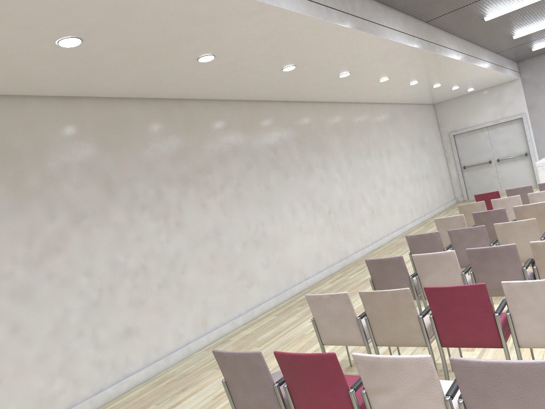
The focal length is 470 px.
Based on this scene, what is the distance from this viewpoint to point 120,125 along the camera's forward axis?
6.09m

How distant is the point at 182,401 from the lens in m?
4.79

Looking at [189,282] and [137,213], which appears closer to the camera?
[137,213]

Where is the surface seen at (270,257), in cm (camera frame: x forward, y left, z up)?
(802, 3, -89)

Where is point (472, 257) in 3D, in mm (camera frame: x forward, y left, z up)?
(4541, -1923, -505)

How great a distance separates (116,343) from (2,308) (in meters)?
1.36

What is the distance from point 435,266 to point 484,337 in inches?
54.1

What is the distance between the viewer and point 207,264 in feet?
22.5

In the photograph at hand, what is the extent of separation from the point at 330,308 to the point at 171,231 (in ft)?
10.0

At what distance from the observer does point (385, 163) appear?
12358mm

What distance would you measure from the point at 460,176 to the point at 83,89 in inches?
544

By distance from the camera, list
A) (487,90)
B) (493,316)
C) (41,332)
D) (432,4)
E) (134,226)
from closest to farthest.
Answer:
(493,316), (41,332), (134,226), (432,4), (487,90)

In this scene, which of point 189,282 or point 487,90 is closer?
point 189,282

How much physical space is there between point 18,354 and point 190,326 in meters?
2.25

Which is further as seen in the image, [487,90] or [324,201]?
[487,90]

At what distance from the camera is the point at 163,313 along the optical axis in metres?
6.12

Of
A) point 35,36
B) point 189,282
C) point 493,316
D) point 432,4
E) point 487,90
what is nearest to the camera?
point 493,316

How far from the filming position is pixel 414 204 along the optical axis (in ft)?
44.3

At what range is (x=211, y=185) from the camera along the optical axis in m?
7.20

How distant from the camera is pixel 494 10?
8156mm

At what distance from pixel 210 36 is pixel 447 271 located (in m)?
3.32

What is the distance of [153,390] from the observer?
17.4 feet

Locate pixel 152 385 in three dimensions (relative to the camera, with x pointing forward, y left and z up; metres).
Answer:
(5.46, 1.39, -2.09)
